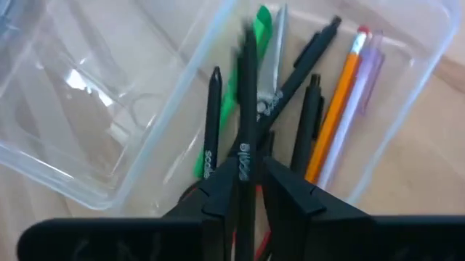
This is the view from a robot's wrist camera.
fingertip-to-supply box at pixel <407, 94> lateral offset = 97 mm right
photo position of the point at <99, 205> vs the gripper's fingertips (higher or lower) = lower
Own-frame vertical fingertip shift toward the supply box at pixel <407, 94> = up
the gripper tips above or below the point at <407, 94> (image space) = below
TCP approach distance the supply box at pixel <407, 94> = 46 mm
